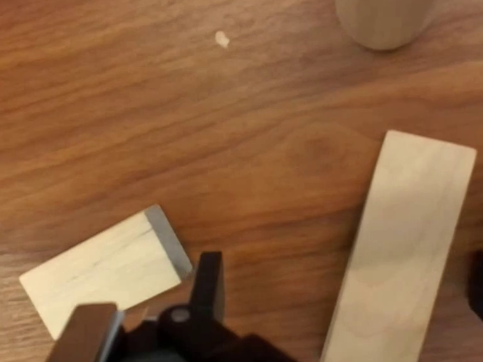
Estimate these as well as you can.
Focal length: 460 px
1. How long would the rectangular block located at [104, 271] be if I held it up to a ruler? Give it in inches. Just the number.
2.5
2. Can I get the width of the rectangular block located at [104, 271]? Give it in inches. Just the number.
1.2
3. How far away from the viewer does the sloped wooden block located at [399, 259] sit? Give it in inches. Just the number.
6.4
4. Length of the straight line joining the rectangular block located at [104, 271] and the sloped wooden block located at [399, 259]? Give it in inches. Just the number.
4.3
